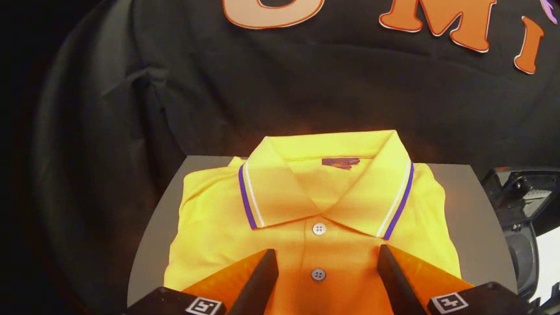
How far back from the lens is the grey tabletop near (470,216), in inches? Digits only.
5.9
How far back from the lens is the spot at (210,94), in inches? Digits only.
27.0
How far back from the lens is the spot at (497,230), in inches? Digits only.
4.8
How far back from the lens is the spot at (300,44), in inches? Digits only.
19.9
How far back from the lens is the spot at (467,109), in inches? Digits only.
19.3
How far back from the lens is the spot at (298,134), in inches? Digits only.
29.1
